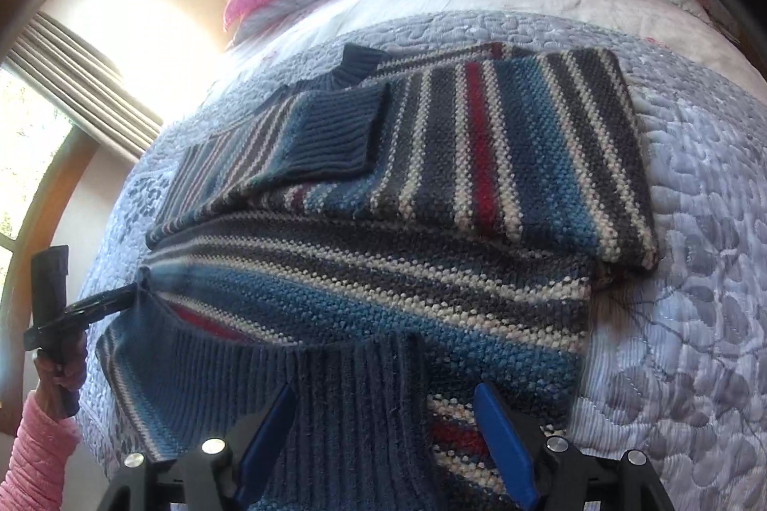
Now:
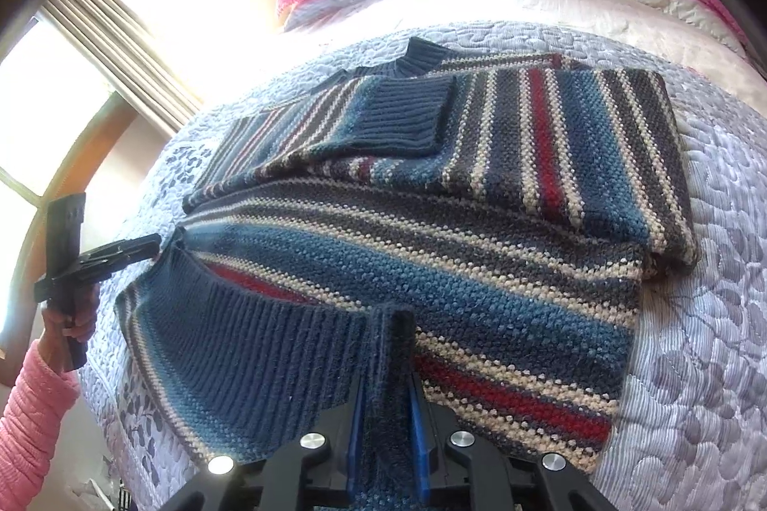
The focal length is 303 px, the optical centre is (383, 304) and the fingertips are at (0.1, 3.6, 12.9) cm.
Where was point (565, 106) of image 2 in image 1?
[505, 101]
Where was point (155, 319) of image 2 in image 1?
[133, 362]
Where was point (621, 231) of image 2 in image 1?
[566, 243]
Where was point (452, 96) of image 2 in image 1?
[385, 106]
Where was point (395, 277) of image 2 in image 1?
[331, 314]
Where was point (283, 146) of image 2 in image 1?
[226, 178]
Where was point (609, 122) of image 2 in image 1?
[554, 113]
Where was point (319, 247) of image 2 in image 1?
[261, 287]
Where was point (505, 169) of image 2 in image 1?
[437, 184]
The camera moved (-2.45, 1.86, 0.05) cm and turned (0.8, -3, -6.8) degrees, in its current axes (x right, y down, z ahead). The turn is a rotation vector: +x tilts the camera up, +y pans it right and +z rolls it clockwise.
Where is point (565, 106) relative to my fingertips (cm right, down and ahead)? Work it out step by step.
Match in image 1: (505, 101)
Lens distortion: too large to triangulate
Depth ≈ 14.2 cm
Right of the camera ≈ 12.2 cm
Down from the camera ≈ -13.3 cm
From the fingertips = (right, down, depth) − fingertips = (12.2, -13.3, 14.2) − (0.1, 3.6, 12.9) = (12.1, -16.9, 1.3) cm
Between the fingers? no
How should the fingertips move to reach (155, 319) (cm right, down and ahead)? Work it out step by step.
Match in image 1: (133, 362)
Lens distortion: too large to triangulate
Depth ≈ 24.7 cm
Right of the camera ≈ -23.5 cm
Down from the camera ≈ 1.5 cm
From the fingertips = (right, down, depth) − fingertips = (-23.5, 1.5, 24.7) − (0.1, 3.6, 12.9) = (-23.6, -2.1, 11.8) cm
Between the fingers? no
